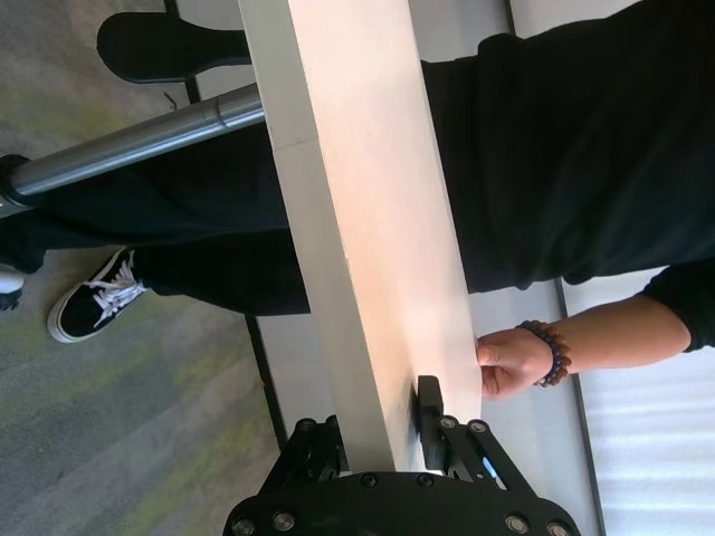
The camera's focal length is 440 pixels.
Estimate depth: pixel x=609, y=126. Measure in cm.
49.6

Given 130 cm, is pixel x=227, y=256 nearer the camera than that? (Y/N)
Y.

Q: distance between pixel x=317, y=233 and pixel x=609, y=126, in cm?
48.6

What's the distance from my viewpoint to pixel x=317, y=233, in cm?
14.5

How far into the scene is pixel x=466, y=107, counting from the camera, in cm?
56.7

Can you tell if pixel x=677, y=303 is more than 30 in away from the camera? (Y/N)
N.

